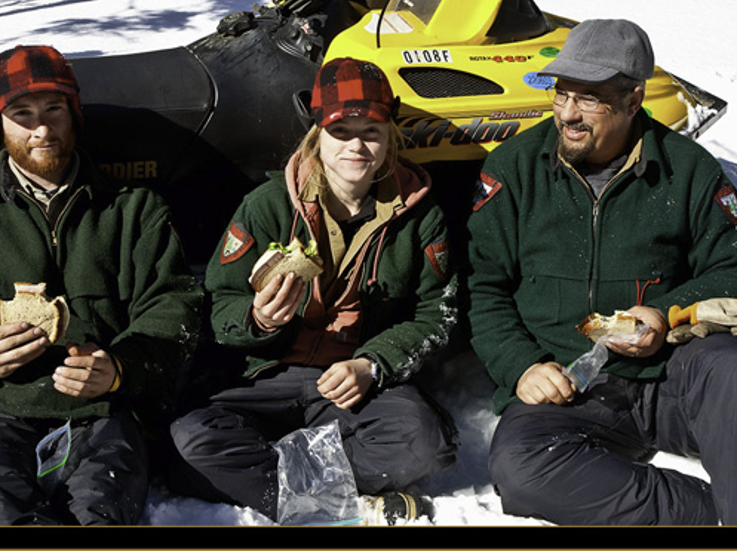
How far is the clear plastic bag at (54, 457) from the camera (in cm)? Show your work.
Opposite edges: (63, 424), (50, 494)
Physical size ≈ 20.8 cm
Apparent size = √((63 - 50)² + (494 - 424)²) = 71 px
Focal length ≈ 910 px
Distance = focal length × physical size / apparent size = 910 × 20.8 / 71 = 266.6 cm
